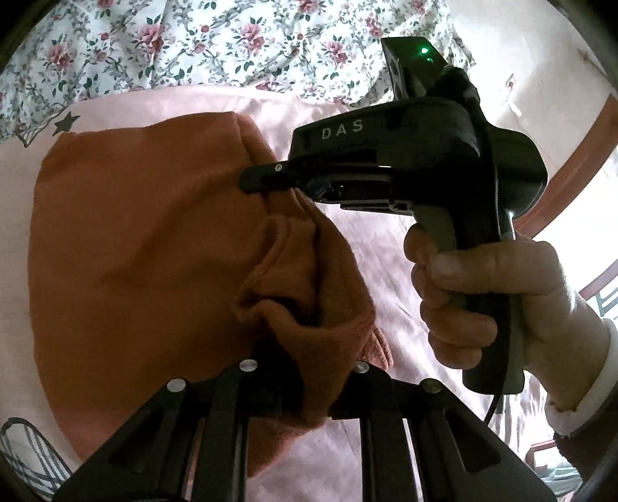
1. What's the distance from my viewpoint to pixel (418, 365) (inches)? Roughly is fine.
7 inches or so.
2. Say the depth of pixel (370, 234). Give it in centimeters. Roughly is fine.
Its depth is about 25 centimeters.
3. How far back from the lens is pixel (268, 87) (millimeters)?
Around 300 millimeters.
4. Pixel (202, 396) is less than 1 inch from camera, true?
no
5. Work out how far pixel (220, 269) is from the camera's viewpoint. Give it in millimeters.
The depth is 129 millimeters.
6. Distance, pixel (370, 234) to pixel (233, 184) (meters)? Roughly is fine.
It's about 0.15 meters.
